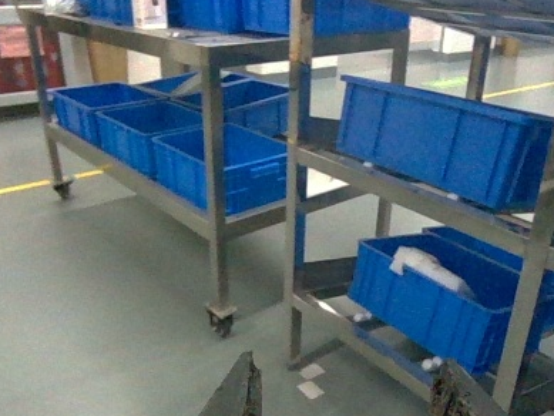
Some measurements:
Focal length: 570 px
closest between the spot at pixel column 71, row 126 and the spot at pixel column 504, row 180 = The spot at pixel column 504, row 180
the spot at pixel column 396, row 171 depth value = 1.2 m
the spot at pixel column 529, row 136 depth (from camera) = 1.0 m
the spot at pixel column 192, row 148 camera depth = 2.1 m
greater camera distance (the spot at pixel column 137, row 170, the spot at pixel column 366, row 281) = The spot at pixel column 137, row 170
3D distance between the spot at pixel column 529, row 136 and the spot at pixel column 192, row 148 = 1.3 m
Euclidean distance the spot at pixel column 71, row 126 to the spot at pixel column 504, row 180 = 1.9 m
